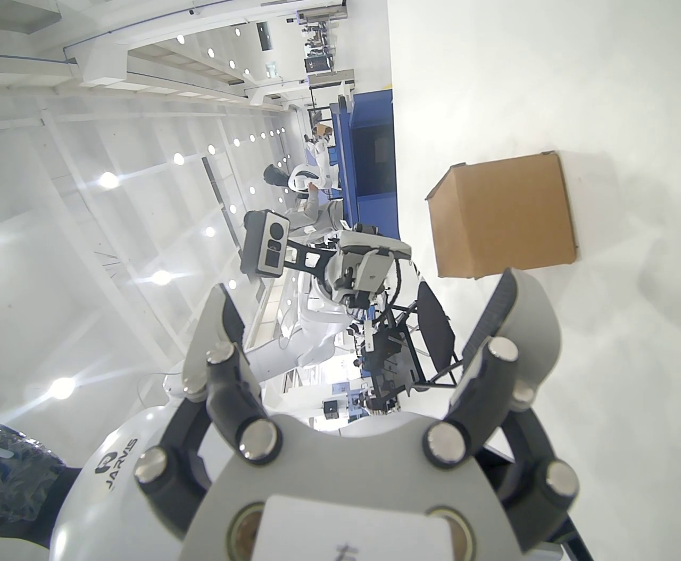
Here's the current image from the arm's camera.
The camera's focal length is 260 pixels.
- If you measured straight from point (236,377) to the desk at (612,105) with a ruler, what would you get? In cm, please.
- Straight line: 24 cm.
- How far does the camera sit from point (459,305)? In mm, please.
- Around 395 mm.
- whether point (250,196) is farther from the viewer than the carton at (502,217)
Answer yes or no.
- Yes
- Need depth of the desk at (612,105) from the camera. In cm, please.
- The desk at (612,105) sits about 14 cm away.
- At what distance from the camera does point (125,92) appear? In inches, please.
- Roughly 150 in from the viewpoint.
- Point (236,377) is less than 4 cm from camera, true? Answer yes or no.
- No
